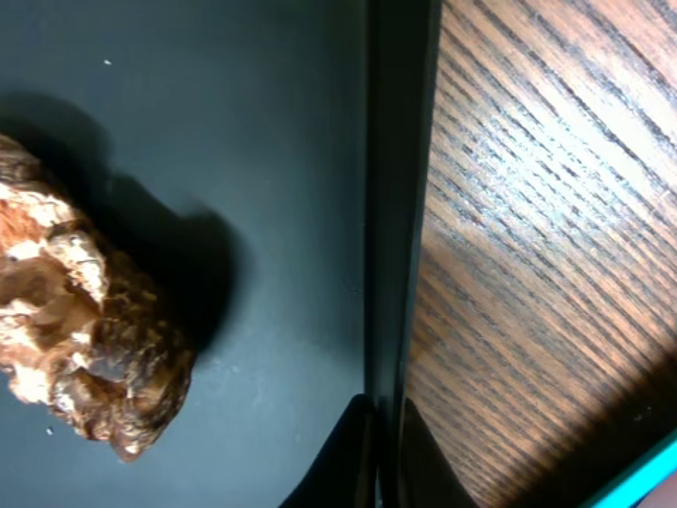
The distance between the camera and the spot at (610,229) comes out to 3.7 inches.
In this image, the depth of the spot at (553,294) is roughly 3.9 inches.
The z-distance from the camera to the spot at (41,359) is 3.7 inches.
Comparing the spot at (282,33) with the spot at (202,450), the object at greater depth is the spot at (202,450).
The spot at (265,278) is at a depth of 4.2 inches.
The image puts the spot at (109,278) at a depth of 3.9 inches.
